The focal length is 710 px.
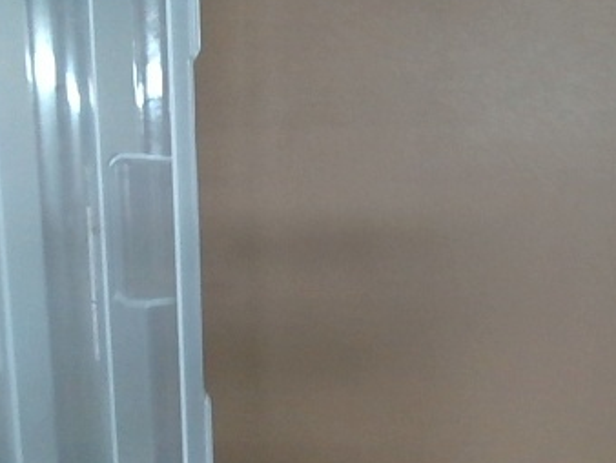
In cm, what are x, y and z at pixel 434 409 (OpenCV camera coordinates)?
(10.4, 14.6, 56.6)

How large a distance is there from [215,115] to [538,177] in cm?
25.6

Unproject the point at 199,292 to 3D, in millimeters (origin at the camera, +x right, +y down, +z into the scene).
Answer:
(-58, 34, 396)

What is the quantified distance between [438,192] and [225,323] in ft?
0.670

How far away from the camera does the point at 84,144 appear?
474mm

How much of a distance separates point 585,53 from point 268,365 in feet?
1.150

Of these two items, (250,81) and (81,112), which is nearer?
(81,112)

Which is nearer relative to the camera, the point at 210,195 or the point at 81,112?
the point at 81,112

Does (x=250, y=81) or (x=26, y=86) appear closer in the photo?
(x=26, y=86)

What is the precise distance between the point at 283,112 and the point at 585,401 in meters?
0.335

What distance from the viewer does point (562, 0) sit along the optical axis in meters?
0.514

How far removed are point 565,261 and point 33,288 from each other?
38.6 cm

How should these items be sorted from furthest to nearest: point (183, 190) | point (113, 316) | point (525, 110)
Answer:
point (525, 110) > point (113, 316) > point (183, 190)

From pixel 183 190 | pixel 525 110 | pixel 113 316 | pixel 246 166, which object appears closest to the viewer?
pixel 183 190

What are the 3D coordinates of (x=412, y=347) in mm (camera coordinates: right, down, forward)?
(85, 94, 564)

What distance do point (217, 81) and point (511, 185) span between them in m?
0.242

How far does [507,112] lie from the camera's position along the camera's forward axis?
53.0cm

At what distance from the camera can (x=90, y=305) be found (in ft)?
1.569

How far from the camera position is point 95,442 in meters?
0.471

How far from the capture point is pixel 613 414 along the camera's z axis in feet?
1.775

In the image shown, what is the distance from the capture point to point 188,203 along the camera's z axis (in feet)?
1.273

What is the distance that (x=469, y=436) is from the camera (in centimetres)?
56.3

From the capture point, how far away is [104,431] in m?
0.469
